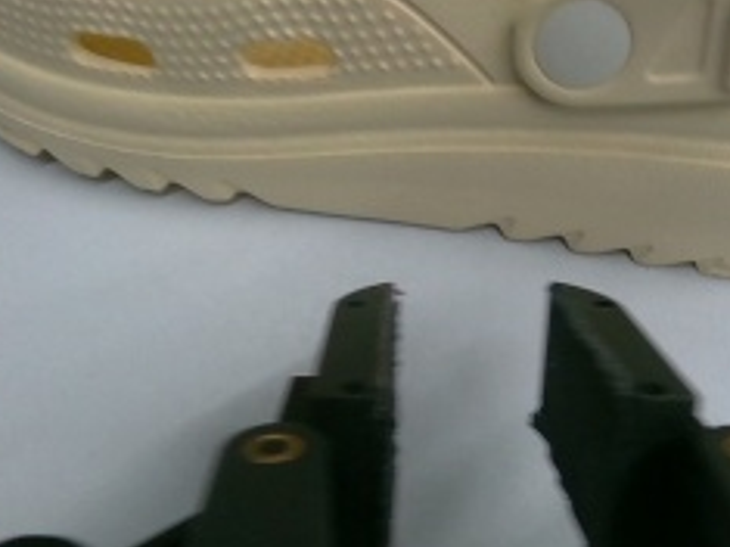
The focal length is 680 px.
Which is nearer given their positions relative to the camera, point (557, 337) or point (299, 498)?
point (299, 498)

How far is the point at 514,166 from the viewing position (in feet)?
0.468

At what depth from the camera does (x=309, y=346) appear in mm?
150

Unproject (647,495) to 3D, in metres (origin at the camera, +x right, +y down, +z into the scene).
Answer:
(0.033, 0.026, 0.075)

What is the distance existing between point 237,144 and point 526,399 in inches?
3.32

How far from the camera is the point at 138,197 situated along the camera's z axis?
171mm

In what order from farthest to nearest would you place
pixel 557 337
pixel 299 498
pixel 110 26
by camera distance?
pixel 110 26
pixel 557 337
pixel 299 498

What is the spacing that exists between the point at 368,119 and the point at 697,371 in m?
0.093

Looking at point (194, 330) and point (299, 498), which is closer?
point (299, 498)

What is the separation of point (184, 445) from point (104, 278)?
1.81 inches

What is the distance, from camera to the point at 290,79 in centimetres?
13.8

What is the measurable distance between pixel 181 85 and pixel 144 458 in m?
0.077

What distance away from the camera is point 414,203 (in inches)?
6.17

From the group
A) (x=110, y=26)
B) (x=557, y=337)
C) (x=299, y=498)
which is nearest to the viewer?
(x=299, y=498)

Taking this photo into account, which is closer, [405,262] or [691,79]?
[691,79]

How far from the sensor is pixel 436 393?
149 millimetres

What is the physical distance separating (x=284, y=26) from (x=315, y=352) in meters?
0.068

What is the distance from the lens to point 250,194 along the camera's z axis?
0.535 feet

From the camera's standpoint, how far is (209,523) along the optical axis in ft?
0.199

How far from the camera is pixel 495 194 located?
0.492ft

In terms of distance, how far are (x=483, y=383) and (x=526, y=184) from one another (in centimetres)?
4.5

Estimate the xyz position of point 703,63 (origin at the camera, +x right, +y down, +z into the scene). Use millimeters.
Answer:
(59, -36, 113)

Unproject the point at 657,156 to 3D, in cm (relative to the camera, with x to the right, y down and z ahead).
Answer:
(6.0, -2.4, 13.4)
